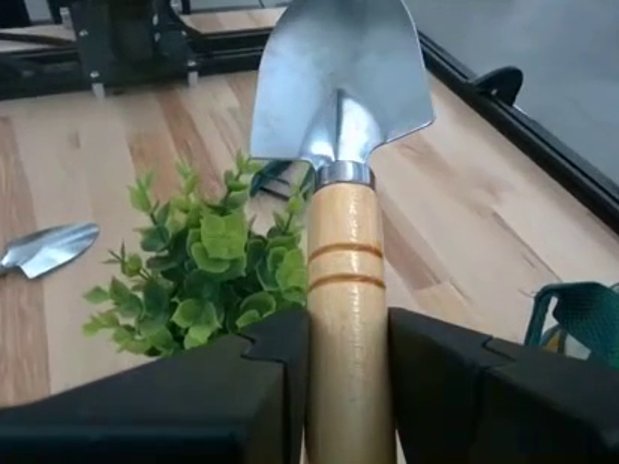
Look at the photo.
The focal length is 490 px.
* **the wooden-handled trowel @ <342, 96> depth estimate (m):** 0.14
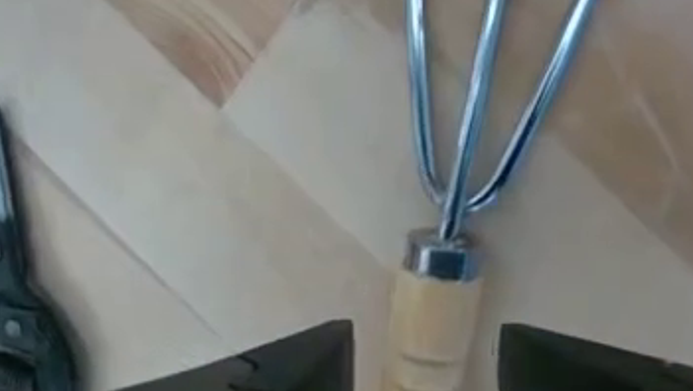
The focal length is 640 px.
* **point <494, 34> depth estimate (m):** 0.12
